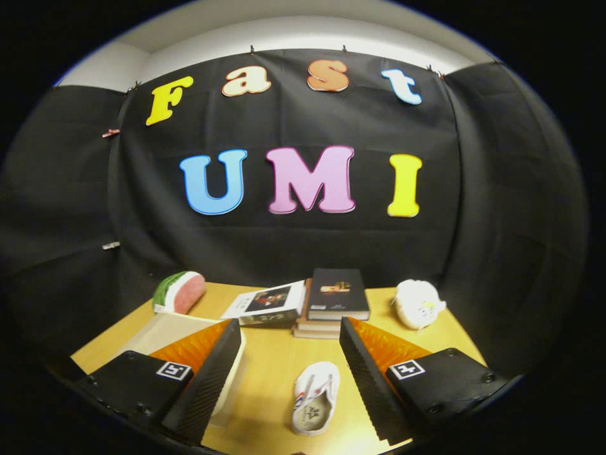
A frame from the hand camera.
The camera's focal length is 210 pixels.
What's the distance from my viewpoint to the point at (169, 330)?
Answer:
About 32.2 centimetres
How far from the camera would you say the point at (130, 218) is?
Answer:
About 86.7 centimetres
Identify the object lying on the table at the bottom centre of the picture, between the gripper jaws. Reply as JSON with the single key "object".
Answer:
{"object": "white shoe"}
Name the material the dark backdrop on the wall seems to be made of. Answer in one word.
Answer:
fabric
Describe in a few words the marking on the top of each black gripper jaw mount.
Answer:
black-and-white square tag
